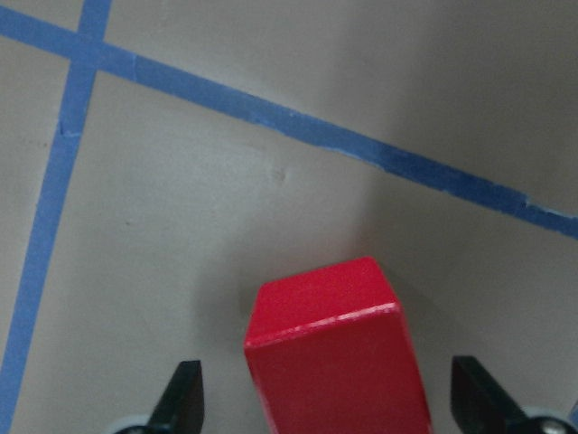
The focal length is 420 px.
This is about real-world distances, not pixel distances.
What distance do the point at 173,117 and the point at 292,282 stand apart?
0.078m

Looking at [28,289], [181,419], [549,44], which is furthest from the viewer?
[28,289]

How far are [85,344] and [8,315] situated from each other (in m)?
0.035

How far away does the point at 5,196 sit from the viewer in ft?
0.550

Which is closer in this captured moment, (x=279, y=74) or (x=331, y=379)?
(x=331, y=379)

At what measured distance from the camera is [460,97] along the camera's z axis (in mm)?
156

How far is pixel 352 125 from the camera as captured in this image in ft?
0.523

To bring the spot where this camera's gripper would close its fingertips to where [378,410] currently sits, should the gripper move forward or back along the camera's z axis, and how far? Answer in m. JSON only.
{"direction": "back", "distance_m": 0.033}

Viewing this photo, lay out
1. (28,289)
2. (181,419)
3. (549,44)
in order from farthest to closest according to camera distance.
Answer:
(28,289) → (549,44) → (181,419)

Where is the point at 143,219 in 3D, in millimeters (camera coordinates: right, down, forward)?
(-60, 0, 168)

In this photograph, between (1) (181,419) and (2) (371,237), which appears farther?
(2) (371,237)

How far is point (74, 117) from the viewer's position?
0.161 m

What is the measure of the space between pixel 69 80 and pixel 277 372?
13.1cm

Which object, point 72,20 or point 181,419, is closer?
point 181,419

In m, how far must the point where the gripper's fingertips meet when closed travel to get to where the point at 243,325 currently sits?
0.039

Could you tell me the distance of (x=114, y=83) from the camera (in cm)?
15.8

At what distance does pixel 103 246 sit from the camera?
17.1cm

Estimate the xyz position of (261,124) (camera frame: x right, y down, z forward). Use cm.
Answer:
(-1.1, -3.6, 16.0)

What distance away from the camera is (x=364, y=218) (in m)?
0.166

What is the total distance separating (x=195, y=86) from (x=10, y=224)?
9.5 cm

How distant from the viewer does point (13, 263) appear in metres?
0.173

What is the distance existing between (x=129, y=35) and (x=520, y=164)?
0.155 m

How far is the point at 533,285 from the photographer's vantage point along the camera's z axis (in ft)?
0.560

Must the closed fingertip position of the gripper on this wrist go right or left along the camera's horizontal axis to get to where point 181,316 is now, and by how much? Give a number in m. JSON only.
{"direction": "left", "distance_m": 0.059}

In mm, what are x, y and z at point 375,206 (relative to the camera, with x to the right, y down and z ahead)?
(33, -5, 165)

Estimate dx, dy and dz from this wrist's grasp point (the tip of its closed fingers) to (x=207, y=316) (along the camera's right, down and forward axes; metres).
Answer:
(-0.048, -0.017, 0.016)

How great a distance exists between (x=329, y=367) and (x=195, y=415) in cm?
4.0
